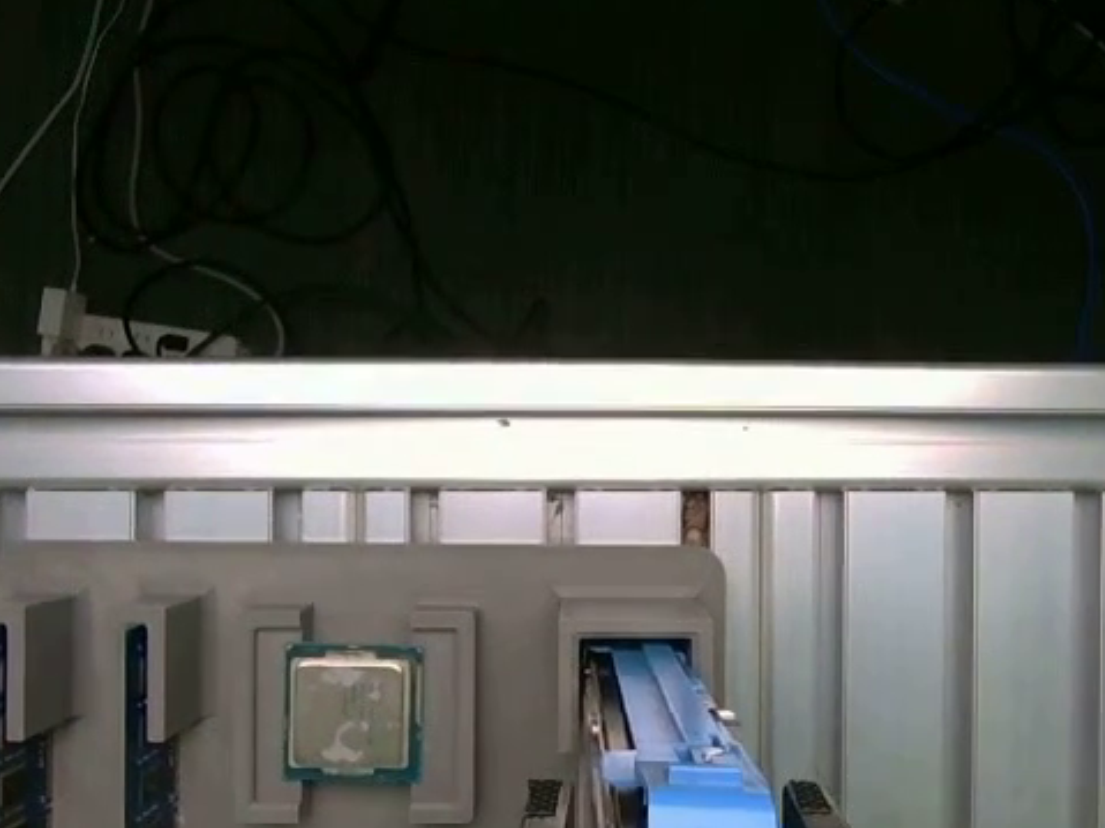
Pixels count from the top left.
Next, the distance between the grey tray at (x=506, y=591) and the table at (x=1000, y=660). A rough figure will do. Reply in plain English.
I get 150mm.
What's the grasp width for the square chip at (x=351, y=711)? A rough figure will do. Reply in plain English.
I'd put it at 37mm.
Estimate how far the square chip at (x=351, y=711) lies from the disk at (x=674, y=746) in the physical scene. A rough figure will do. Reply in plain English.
Somewhere around 128mm.
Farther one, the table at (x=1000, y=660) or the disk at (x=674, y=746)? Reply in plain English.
The table is more distant.
